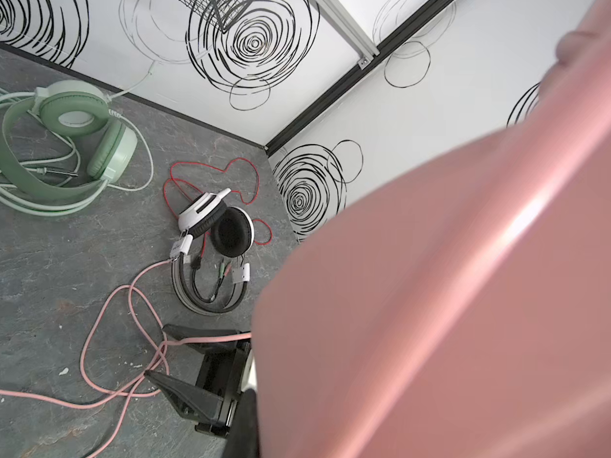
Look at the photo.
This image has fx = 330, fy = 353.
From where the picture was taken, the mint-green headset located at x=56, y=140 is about 51 centimetres away.
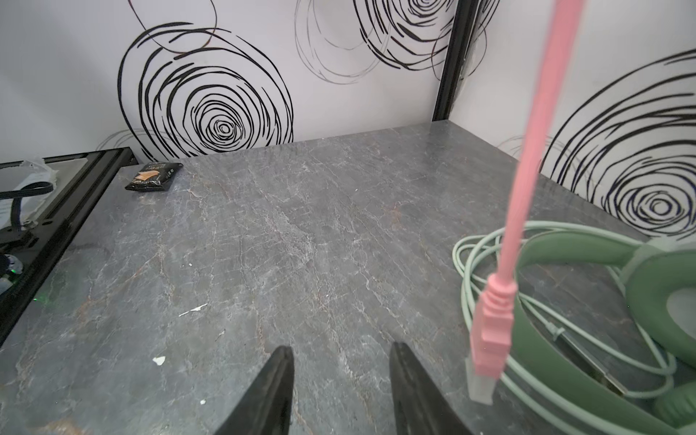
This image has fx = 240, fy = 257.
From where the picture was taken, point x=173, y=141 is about 51 centimetres away.
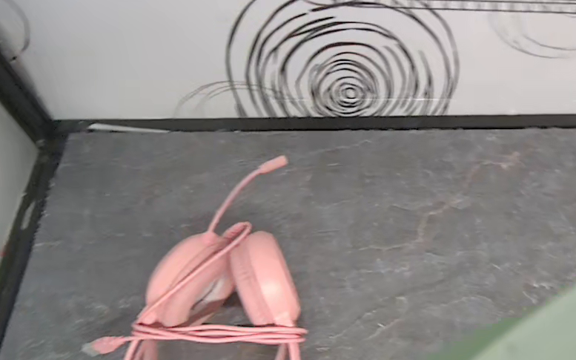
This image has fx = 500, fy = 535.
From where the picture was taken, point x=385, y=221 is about 62 centimetres away.
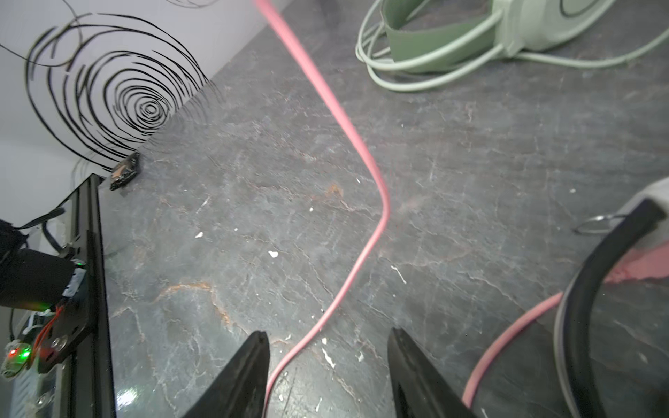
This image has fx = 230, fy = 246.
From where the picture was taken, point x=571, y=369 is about 9 centimetres away.
